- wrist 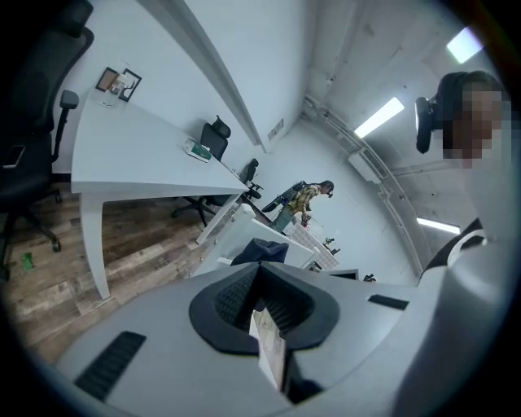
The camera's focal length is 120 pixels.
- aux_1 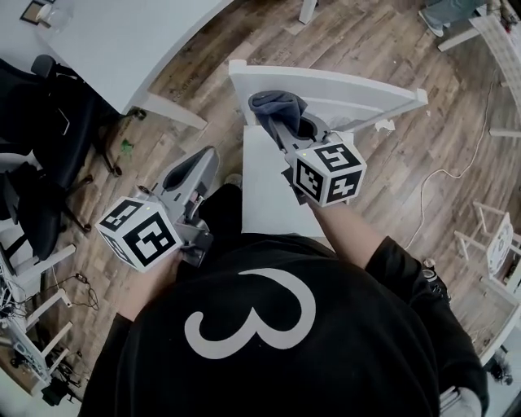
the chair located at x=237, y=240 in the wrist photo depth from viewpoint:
0.24 m.
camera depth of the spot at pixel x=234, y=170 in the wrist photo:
2.69 m.
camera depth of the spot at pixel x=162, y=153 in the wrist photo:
0.36 m.
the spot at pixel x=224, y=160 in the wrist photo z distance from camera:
2.11 m.
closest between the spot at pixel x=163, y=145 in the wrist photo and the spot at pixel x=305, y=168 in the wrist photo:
The spot at pixel x=163, y=145 in the wrist photo.
